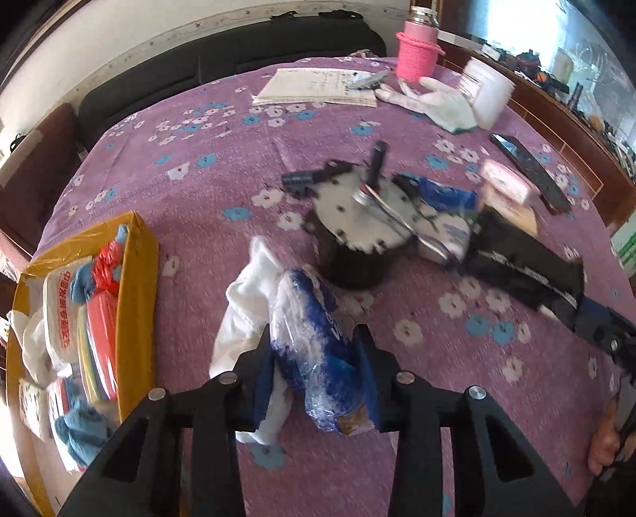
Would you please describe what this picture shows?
A black gripper reaches over a table with a purple floral cloth, which holds a yellow box of packets, a blue-and-white plastic packet, white cloth, a phone and other items.
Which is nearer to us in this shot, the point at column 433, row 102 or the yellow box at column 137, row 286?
the yellow box
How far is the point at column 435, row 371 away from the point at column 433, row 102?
34.5 centimeters
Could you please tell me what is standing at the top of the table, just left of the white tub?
It is a pink bottle in a pink plastic basket-like holder.
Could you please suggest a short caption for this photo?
Gripper over a cluttered floral tablecloth
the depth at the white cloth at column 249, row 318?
11.7 centimeters
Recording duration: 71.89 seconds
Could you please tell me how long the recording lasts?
The recording lasts 71.89 seconds.
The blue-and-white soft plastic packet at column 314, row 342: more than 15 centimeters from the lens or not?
no
